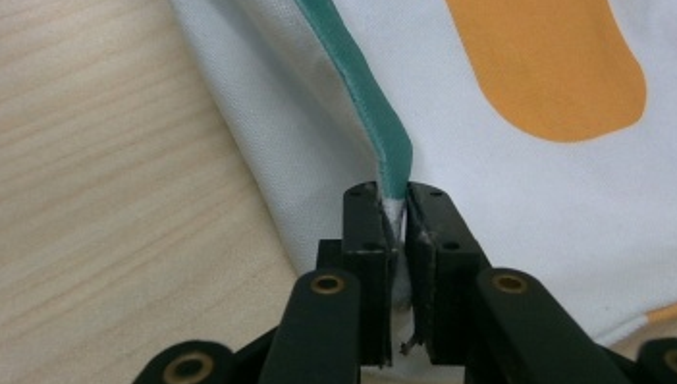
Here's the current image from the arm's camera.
Between the cloth @ [548, 149] and the surface at [78, 296], which is further from where the shot was taken? Answer: Probably the cloth @ [548, 149].
Estimate the camera's range to the surface at [517, 338]. Answer: About 0.06 m from the camera.
How far is the surface at [151, 217] from where the picture was taken? Answer: Its depth is about 0.15 m.
